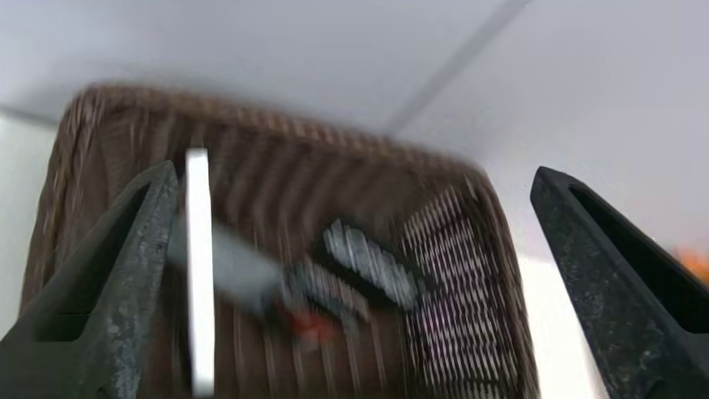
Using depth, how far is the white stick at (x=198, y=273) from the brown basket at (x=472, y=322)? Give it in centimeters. 20.0 centimeters
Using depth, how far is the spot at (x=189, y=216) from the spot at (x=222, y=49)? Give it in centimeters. 12.4 centimeters
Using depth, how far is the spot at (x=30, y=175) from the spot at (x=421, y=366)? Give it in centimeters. 31.9 centimeters
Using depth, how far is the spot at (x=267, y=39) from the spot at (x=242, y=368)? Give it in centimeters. 21.6 centimeters
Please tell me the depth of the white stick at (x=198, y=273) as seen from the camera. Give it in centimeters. The depth is 36.2 centimeters.
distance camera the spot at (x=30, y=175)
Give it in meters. About 0.346 meters.
